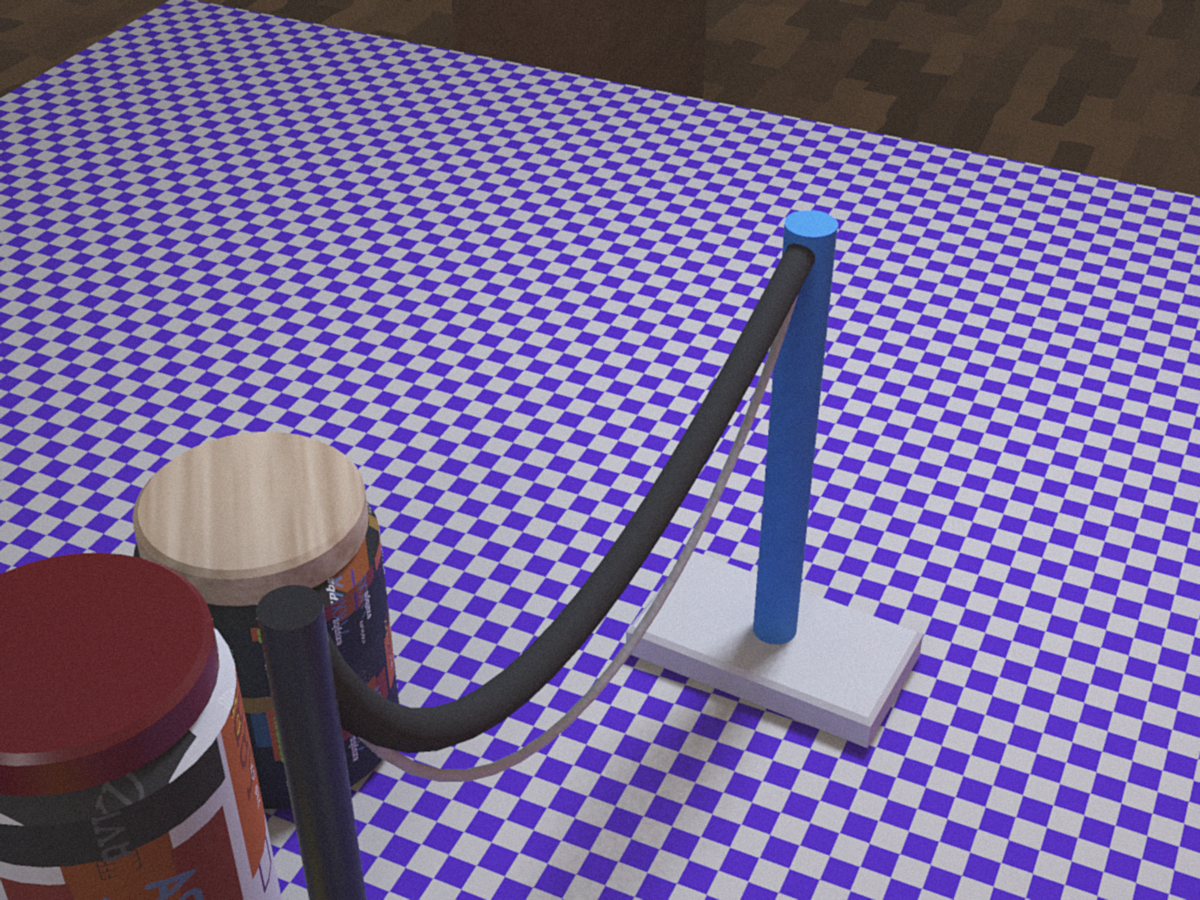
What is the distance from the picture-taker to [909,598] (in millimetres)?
639

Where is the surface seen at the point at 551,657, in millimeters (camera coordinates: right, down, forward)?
(-12, 53, 408)

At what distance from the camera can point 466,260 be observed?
0.847 metres

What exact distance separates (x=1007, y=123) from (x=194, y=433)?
2.064 meters

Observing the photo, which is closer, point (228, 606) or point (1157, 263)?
point (228, 606)

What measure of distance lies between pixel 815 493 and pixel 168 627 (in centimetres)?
34.7

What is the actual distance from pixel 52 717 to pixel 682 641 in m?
0.267

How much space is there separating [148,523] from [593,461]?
0.817 ft

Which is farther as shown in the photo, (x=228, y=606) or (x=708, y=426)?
(x=228, y=606)

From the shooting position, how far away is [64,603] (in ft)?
1.382

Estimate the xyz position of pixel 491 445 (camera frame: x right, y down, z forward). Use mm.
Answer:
(-49, -2, 719)

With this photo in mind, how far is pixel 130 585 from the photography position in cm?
42.7

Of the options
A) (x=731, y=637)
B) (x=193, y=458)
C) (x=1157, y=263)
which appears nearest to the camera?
(x=193, y=458)

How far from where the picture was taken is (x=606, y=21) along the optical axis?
214.7cm

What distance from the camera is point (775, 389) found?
532mm

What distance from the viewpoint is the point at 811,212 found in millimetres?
503

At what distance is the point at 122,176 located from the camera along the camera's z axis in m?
0.922

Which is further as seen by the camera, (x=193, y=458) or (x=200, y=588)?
(x=193, y=458)

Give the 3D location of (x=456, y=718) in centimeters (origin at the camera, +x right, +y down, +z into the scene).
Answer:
(-3.3, 6.2, 36.8)

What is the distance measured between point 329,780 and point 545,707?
278 mm

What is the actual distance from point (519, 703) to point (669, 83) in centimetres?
211.9

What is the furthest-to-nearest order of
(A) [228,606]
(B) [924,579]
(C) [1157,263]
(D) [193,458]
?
(C) [1157,263] → (B) [924,579] → (D) [193,458] → (A) [228,606]

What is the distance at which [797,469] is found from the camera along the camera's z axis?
54.7 cm
